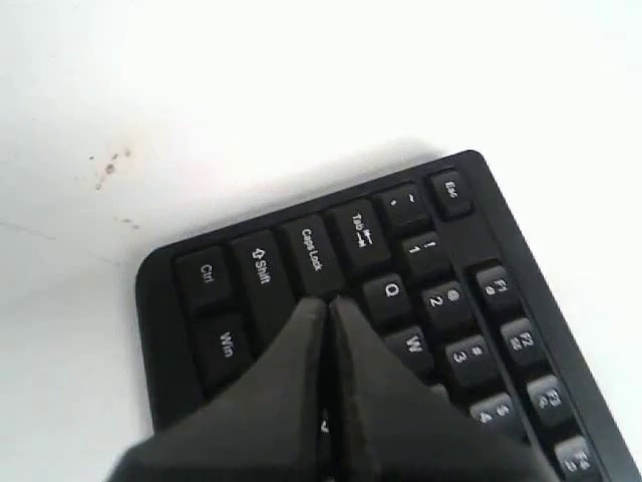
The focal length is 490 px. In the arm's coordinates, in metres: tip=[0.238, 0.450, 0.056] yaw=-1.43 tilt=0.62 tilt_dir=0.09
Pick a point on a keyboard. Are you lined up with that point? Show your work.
Keyboard: pixel (422, 241)
Spot straight below the gripper: (314, 356)
Error right in the picture ≈ 0.038 m
Error up in the picture ≈ 0.041 m
Picture right, in the arm's axes = (cos(yaw), sin(yaw)) = (cos(-1.43), sin(-1.43)) = (0.140, -0.990)
Picture up, in the arm's axes = (-sin(yaw), cos(yaw)) = (0.990, 0.140)
Move = error right × picture right + error up × picture up = 0.038 × (0.140, -0.990) + 0.041 × (0.990, 0.140) = (0.046, -0.032) m
Target = tip + move = (0.238, 0.450) + (0.046, -0.032) = (0.284, 0.418) m
Length of the move = √(0.046² + (-0.032)²) = 0.056 m
Lined up (within 0.02 m)? 0.056 ≥ 0.02, so no
